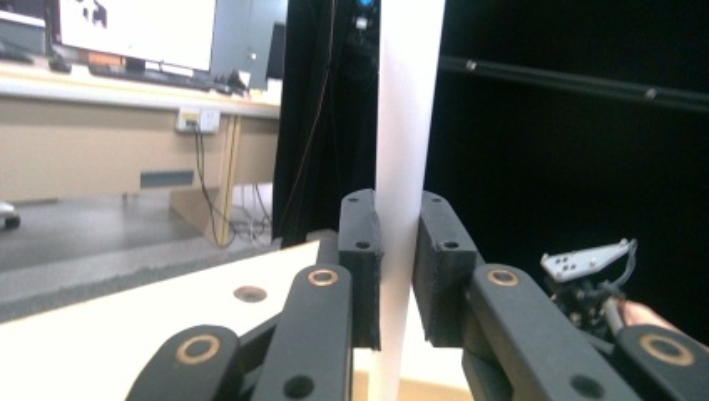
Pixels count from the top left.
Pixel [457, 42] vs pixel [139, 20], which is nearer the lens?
Pixel [457, 42]
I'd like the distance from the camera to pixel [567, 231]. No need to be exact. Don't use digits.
One hundred seven centimetres
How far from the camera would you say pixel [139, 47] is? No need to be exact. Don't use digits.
One hundred sixty-two centimetres
